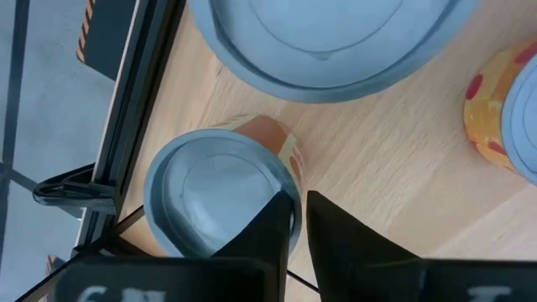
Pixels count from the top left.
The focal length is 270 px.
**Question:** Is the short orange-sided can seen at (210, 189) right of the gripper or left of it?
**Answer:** Left

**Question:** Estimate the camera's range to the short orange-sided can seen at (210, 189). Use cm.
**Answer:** 11.3 centimeters

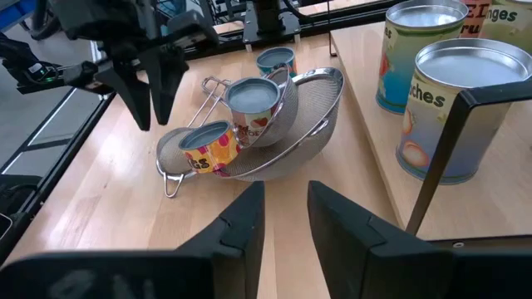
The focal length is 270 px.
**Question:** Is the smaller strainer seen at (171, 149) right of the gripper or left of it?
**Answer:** Left

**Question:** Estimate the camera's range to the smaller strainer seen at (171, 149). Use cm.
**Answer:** 35.1 centimeters

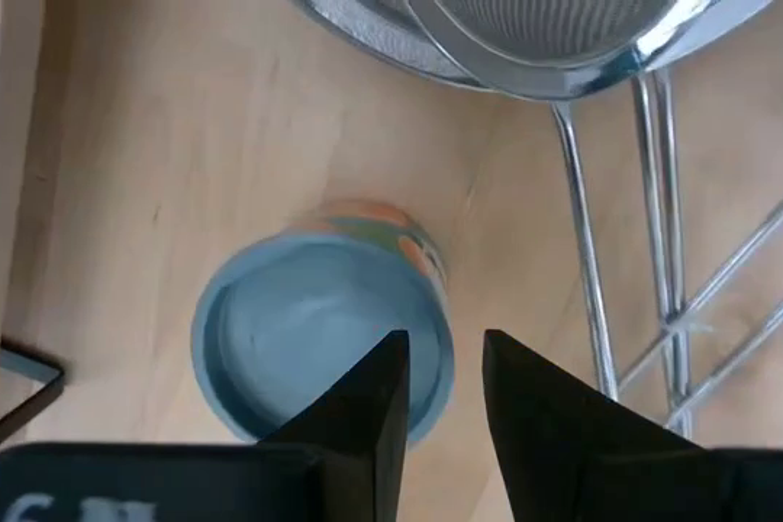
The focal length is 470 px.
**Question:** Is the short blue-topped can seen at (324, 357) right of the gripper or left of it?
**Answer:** Left

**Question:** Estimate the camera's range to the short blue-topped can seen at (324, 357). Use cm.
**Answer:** 11.9 centimeters

